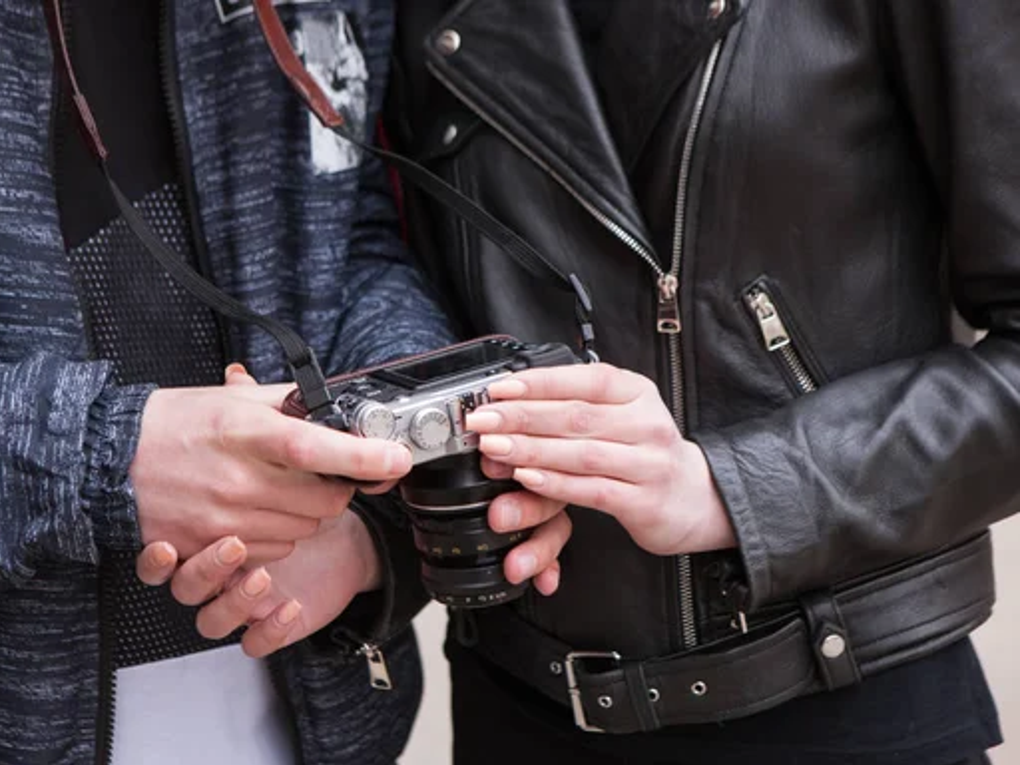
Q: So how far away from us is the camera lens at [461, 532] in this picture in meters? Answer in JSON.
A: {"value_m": 1.49}
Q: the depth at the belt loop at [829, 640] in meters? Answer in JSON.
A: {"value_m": 1.55}
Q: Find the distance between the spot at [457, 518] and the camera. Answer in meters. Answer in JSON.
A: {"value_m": 1.48}
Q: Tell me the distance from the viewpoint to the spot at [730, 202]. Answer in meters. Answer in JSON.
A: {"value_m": 1.54}
